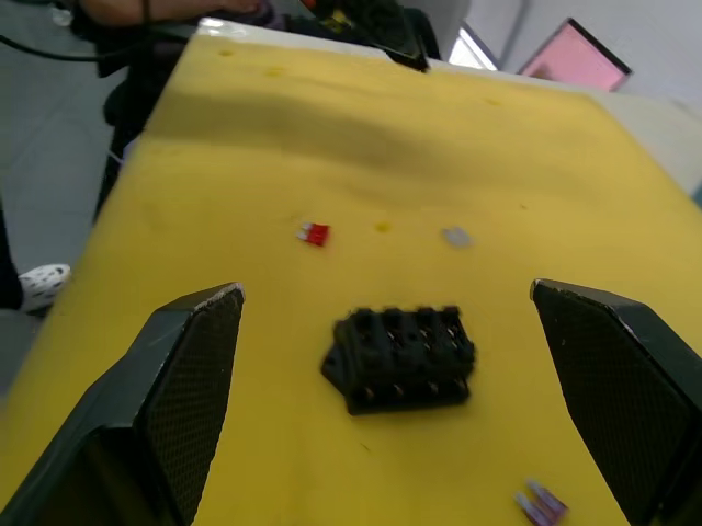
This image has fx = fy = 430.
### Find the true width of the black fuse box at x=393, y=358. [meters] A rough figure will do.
0.05 meters

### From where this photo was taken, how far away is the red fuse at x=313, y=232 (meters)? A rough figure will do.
0.28 meters

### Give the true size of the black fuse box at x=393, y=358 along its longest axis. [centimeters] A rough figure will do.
7 centimeters

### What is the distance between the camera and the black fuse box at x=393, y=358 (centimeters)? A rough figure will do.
20 centimeters

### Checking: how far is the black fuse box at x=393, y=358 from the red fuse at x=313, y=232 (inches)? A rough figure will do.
4 inches

